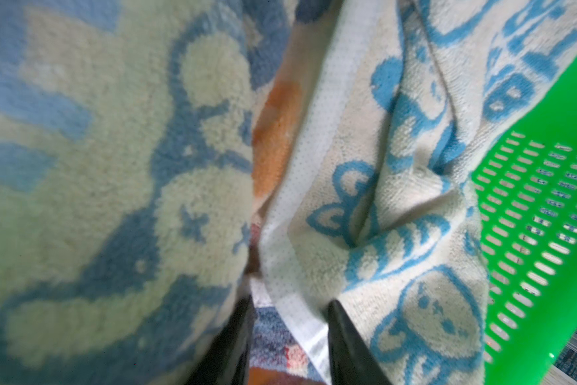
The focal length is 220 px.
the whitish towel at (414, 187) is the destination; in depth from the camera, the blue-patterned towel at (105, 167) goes farther
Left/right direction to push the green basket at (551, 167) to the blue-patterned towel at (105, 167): left.
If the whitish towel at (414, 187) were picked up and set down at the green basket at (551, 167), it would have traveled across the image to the right.
